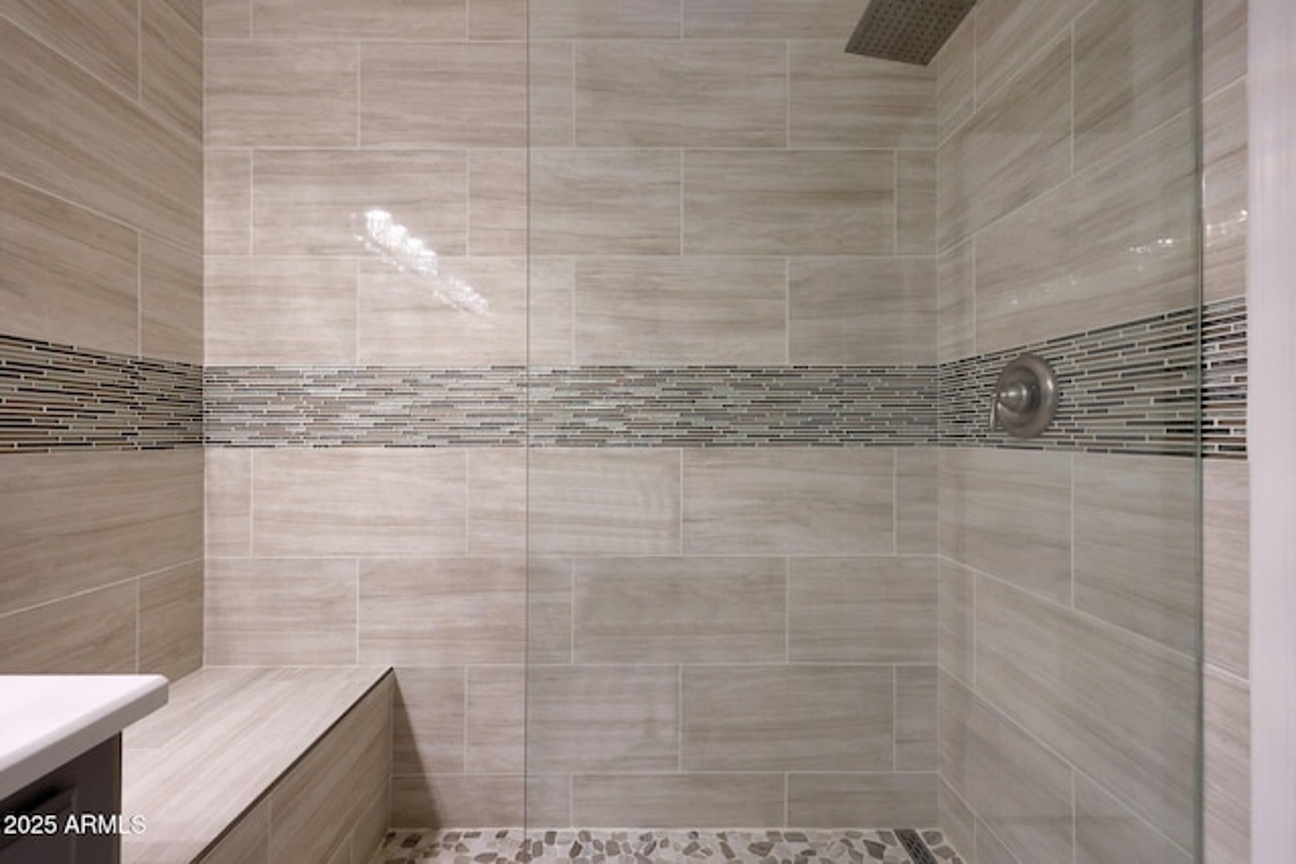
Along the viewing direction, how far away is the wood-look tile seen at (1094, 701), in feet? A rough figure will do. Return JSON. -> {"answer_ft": 5}
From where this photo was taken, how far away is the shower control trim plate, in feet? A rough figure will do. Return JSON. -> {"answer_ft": 5}
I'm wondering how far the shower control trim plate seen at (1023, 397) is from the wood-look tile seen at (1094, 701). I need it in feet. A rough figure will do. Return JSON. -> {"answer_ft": 2}
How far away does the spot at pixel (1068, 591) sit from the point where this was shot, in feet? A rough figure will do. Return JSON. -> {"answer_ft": 5}
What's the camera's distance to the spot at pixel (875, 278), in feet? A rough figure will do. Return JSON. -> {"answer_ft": 5}
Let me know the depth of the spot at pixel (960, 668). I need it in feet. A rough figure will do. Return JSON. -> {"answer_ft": 5}
